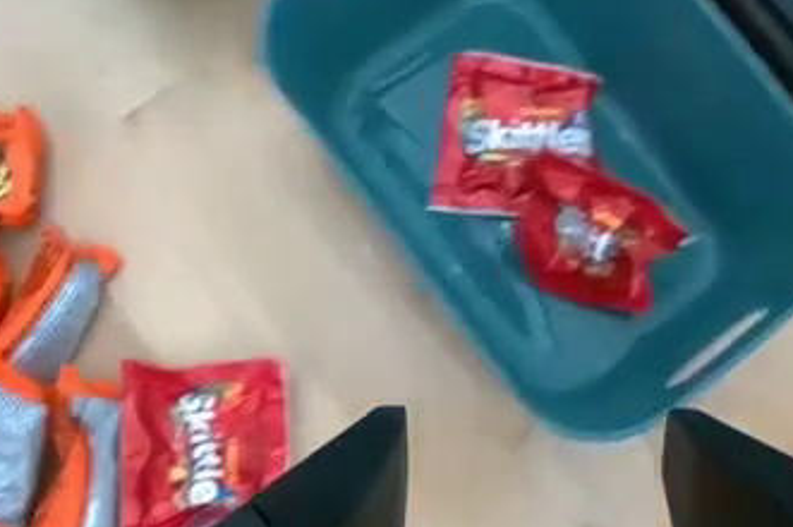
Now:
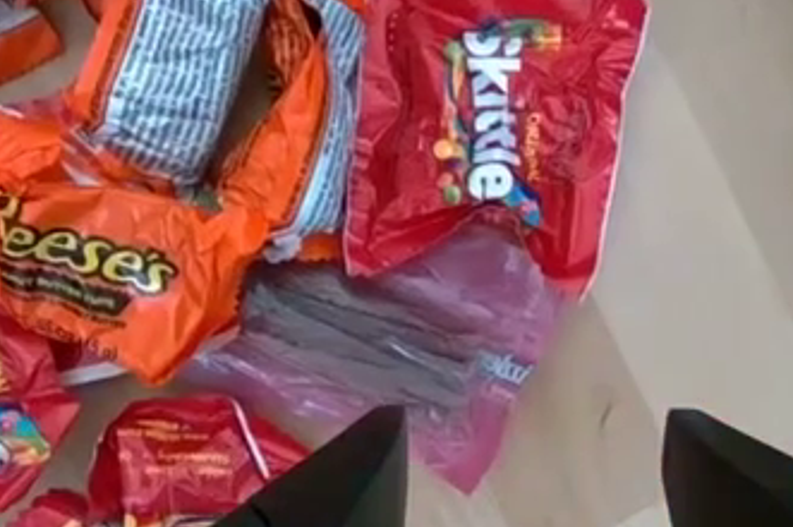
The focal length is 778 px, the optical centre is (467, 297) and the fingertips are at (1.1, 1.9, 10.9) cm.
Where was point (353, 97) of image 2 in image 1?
[115, 453]
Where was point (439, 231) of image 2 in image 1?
out of view
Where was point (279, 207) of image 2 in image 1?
out of view
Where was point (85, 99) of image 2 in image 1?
out of view
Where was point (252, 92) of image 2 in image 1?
[48, 466]
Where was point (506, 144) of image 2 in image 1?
[212, 464]
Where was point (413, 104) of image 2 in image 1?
[156, 445]
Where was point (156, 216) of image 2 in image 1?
out of view
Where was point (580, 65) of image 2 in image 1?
[253, 406]
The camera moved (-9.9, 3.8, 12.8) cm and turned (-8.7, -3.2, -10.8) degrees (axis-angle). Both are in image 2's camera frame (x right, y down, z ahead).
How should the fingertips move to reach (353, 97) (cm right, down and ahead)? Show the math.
In image 1: (115, 453)
Lens distortion: small
With the camera's turn undone = (115, 453) rotated by (8.7, 3.2, 10.8) degrees = (159, 269)
Disparity in x = 159 - 353 = -194 px
Pixels from centre = 159 - 467 = -308 px
Depth = (focal length × move right - pixels from centre × move ahead) / disparity = (778 × (-9.9) - (-308) × 12.8) / (-194) = (-7702.2 - (-3942.4)) / (-194) = -3759.8 / (-194) = 19.4 cm
Right of the camera = (x - centre x) × depth / focal length = (353 - 467) × 19.4 / 778 = -2.8 cm
Down from the camera = (y - centre y) × depth / focal length = (97 - 297) × 19.4 / 778 = -5.0 cm
From the fingertips = (right, down, depth) - fingertips = (-2.8, -5.0, 19.4) - (1.1, 1.9, 10.9) = (-3.9, -6.9, 8.5) cm
Would the fingertips close on that exact spot? no
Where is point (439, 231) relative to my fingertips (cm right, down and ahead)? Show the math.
In image 1: out of view, so can't triangulate
Depth by eye ≈ 18.8 cm
Right of the camera = (x - centre x) × depth / focal length = (439 - 467) × 18.8 / 778 = -0.7 cm
Down from the camera = (y - centre y) × depth / focal length = (231 - 297) × 18.8 / 778 = -1.6 cm
From the fingertips = (right, down, depth) - fingertips = (-0.7, -1.6, 18.8) - (1.1, 1.9, 10.9) = (-1.8, -3.5, 7.9) cm
Would the fingertips close on that exact spot? no
